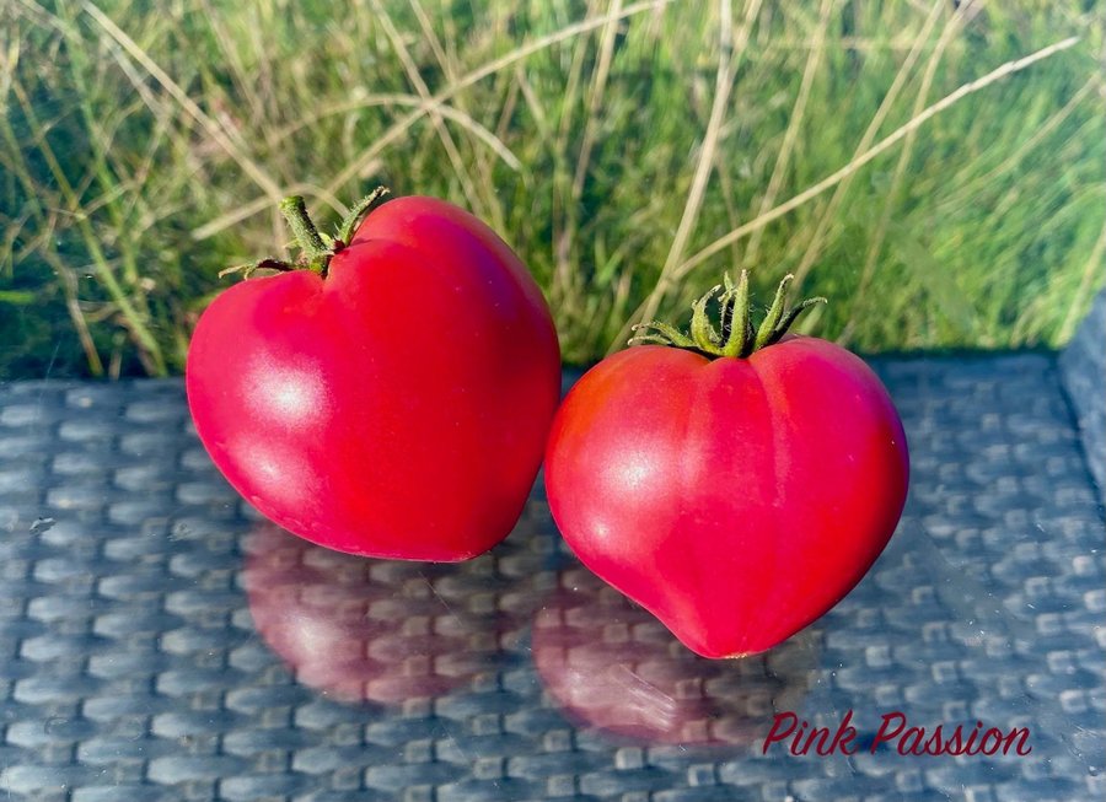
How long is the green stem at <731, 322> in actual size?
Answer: ~0.050 m
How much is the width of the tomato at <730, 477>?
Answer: ~0.091 m
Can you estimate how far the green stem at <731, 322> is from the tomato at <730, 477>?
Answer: ~0.046 m
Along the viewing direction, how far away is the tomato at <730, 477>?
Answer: ~0.423 m
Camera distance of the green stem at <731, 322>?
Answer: ~0.448 m
